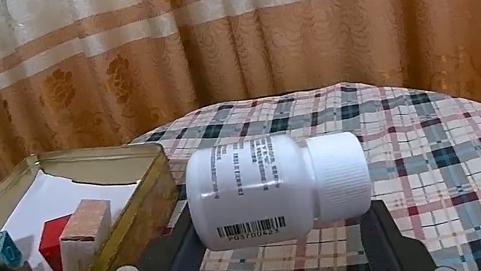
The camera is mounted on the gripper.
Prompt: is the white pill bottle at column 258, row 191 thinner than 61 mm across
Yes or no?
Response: Yes

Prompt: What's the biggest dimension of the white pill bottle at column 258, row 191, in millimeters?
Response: 55 mm

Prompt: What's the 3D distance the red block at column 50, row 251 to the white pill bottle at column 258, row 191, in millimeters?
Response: 219 mm

